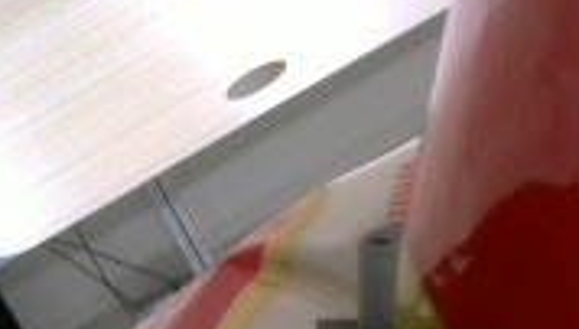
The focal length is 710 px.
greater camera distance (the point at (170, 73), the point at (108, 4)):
the point at (170, 73)
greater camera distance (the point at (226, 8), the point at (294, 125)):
the point at (294, 125)
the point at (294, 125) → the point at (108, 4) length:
104.3 centimetres
